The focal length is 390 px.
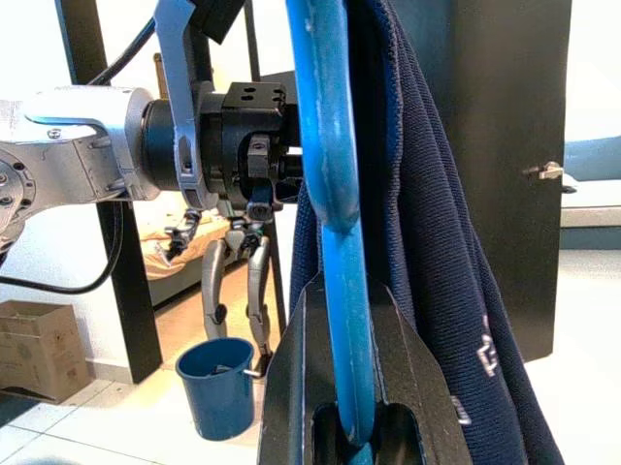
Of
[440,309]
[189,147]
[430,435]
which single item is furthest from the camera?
[189,147]

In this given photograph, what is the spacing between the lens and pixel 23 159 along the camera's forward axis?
0.201m

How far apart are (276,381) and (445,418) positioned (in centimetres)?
2.9

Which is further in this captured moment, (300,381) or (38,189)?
(38,189)

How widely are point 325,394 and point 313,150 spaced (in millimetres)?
39

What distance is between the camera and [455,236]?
119mm

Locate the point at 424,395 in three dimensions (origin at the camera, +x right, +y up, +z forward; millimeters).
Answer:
(19, -29, 64)

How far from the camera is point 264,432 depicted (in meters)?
0.060

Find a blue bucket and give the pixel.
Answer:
(218, 383)

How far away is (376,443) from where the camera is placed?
0.209 feet

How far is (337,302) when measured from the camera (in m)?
0.064

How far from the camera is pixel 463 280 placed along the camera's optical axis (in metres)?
0.115

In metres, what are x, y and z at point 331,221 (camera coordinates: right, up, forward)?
(0.003, 0.000, 0.062)

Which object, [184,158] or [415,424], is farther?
[184,158]

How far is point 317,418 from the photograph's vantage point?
6.1 cm

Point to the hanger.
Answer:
(335, 194)

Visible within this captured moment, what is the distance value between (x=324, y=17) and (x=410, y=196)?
0.233ft

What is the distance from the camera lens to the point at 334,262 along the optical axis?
0.063 m

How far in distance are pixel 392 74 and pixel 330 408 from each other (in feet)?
0.258

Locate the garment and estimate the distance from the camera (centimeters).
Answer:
(437, 243), 11.8 centimeters
